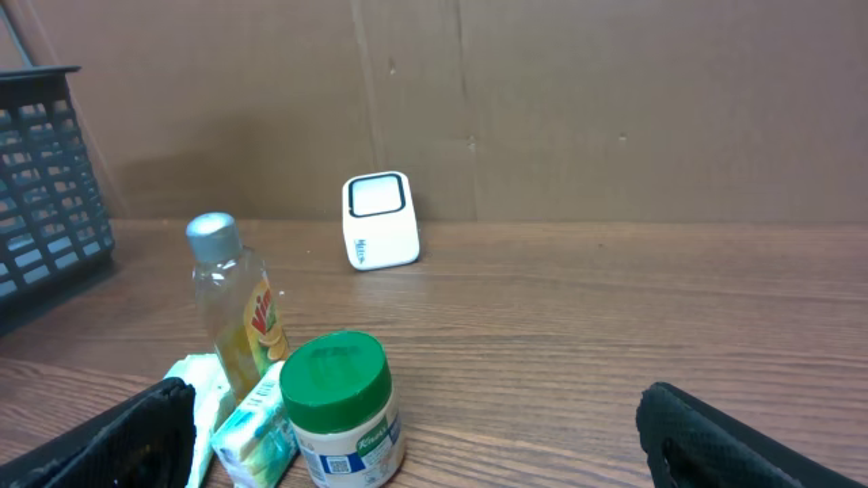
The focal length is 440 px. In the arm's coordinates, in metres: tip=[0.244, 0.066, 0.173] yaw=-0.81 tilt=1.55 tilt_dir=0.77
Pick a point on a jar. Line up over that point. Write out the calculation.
Jar: pixel (335, 374)
Going straight down, the gripper lands: below the image
Gap right in the image ≈ -0.070 m
Gap up in the image ≈ 0.131 m
Image right, in the arm's axes = (cos(yaw), sin(yaw)) = (cos(-0.81), sin(-0.81)) = (0.689, -0.724)
Image up, in the arm's axes = (-sin(yaw), cos(yaw)) = (0.724, 0.689)
Move = gap right × image right + gap up × image up = -0.070 × (0.689, -0.724) + 0.131 × (0.724, 0.689) = (0.047, 0.141) m
Goal = tip + move = (0.244, 0.066) + (0.047, 0.141) = (0.291, 0.207) m
Distance to move = √(0.047² + 0.141²) = 0.149 m
Lined up to begin with (within 0.02 m)? 0.149 ≥ 0.02, so no
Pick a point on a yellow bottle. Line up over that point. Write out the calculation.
Yellow bottle: pixel (236, 307)
Going straight down, the gripper lands: below the image
Gap right in the image ≈ -0.149 m
Gap up in the image ≈ 0.184 m
Image right, in the arm's axes = (cos(yaw), sin(yaw)) = (cos(-0.81), sin(-0.81)) = (0.689, -0.724)
Image up, in the arm's axes = (-sin(yaw), cos(yaw)) = (0.724, 0.689)
Move = gap right × image right + gap up × image up = -0.149 × (0.689, -0.724) + 0.184 × (0.724, 0.689) = (0.031, 0.235) m
Goal = tip + move = (0.244, 0.066) + (0.031, 0.235) = (0.275, 0.301) m
Distance to move = √(0.031² + 0.235²) = 0.237 m
Lined up to begin with (within 0.02 m)? 0.237 ≥ 0.02, so no
